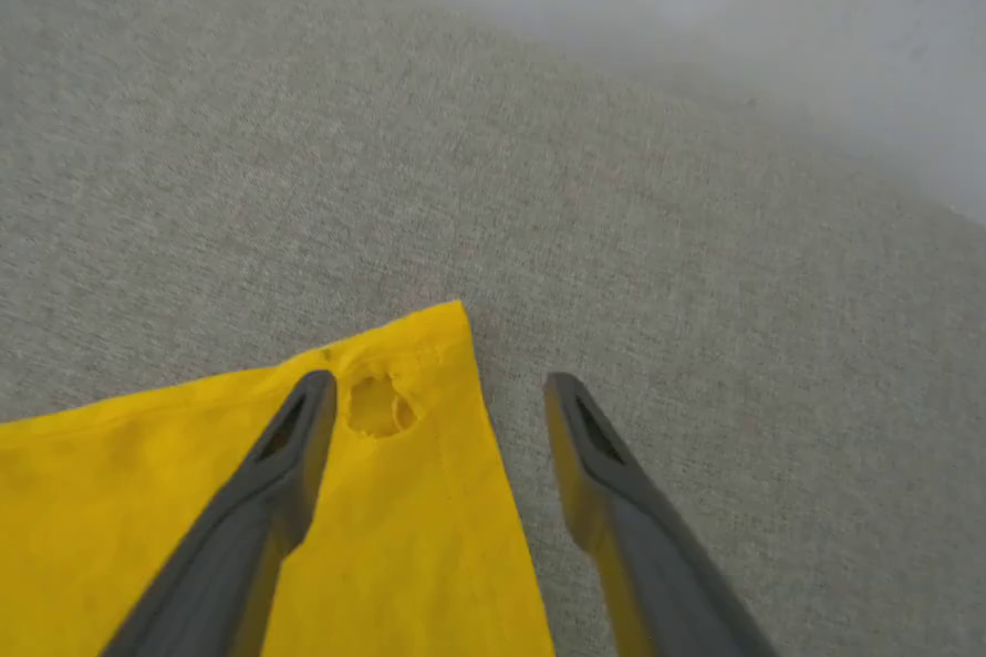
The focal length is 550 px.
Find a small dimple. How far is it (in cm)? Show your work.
Location: (381, 410)
Opposite edges: (357, 384), (393, 434)
Apparent size = sqrt((393 - 357)^2 + (434 - 384)^2) = 62 px
Real size: about 1.9 cm
Distance from the camera = focal length * real size / apparent size = 550 * 1.9 / 62 = 16.9 cm
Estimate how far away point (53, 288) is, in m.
0.162
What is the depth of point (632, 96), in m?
0.230
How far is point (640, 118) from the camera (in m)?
0.226
